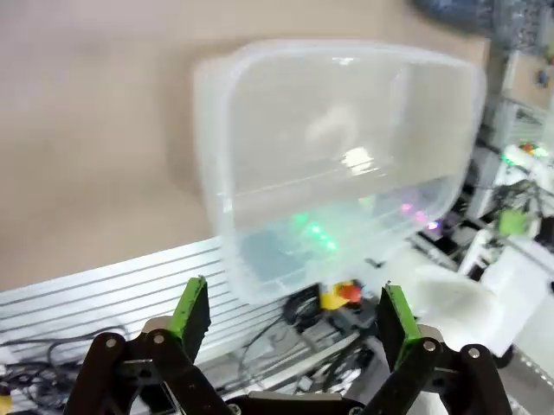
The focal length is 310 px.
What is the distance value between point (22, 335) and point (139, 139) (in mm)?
441

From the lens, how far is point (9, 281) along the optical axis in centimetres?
21.8

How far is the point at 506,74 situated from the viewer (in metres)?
1.031

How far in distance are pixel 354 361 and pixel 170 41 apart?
0.970 m

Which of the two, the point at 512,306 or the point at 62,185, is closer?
the point at 62,185

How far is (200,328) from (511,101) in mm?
1525

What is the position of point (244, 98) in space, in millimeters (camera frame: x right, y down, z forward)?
(-29, -103, 269)

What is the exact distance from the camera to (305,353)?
2.633 feet

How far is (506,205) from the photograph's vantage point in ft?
4.989

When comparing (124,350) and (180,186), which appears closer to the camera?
(124,350)

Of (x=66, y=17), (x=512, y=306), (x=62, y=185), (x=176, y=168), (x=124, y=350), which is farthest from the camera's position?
(x=512, y=306)

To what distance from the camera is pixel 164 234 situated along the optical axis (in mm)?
296

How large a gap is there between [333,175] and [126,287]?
37.4 cm

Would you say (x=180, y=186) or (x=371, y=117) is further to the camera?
(x=371, y=117)

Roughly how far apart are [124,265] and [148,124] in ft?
0.973

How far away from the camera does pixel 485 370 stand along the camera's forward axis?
8.1 centimetres

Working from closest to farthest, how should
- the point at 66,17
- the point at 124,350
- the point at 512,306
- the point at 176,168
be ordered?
the point at 124,350, the point at 66,17, the point at 176,168, the point at 512,306

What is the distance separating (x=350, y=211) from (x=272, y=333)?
0.504 m

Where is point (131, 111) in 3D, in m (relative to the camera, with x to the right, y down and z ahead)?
(-0.115, -0.079, 0.221)

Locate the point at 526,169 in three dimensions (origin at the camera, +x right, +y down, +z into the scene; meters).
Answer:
(1.142, -0.194, 1.104)

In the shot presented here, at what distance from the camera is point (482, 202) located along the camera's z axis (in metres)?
1.288

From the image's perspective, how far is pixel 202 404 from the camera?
0.073m

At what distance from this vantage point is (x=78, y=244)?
247mm
